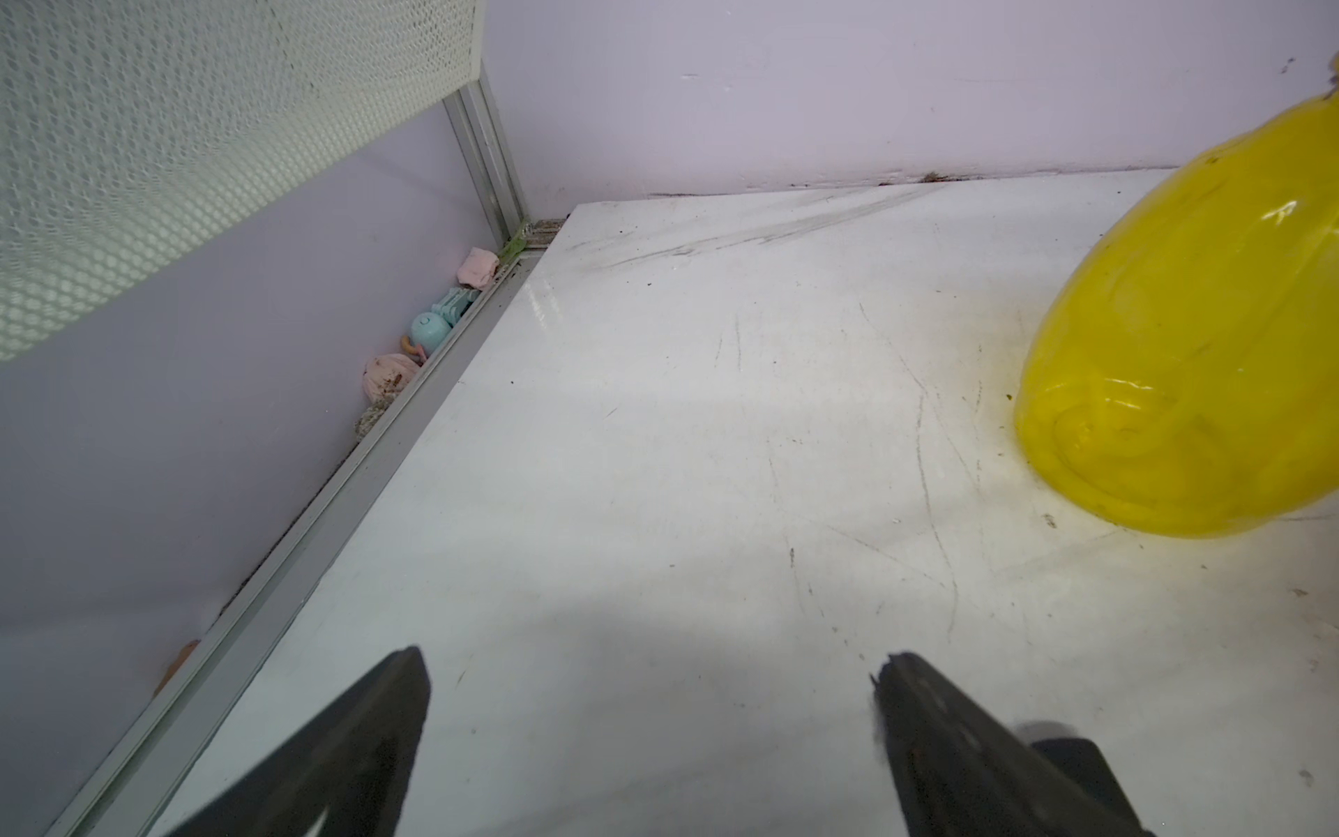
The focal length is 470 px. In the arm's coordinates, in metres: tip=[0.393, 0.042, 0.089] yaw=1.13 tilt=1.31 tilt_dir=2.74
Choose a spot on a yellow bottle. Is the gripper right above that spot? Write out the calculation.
Yellow bottle: pixel (1188, 348)
Where the gripper would land: (697, 773)
Gap right in the image ≈ 0.152 m
Gap up in the image ≈ 0.073 m
Image right, in the arm's axes = (cos(yaw), sin(yaw)) = (cos(1.13), sin(1.13)) = (0.427, 0.904)
Image up, in the arm's axes = (-sin(yaw), cos(yaw)) = (-0.904, 0.427)
Move = gap right × image right + gap up × image up = 0.152 × (0.427, 0.904) + 0.073 × (-0.904, 0.427) = (-0.001, 0.169) m
New position = tip + move = (0.393, 0.042) + (-0.001, 0.169) = (0.392, 0.211) m
Distance to move = √((-0.001)² + 0.169²) = 0.169 m
Lined up (within 0.02 m)? 0.169 ≥ 0.02, so no
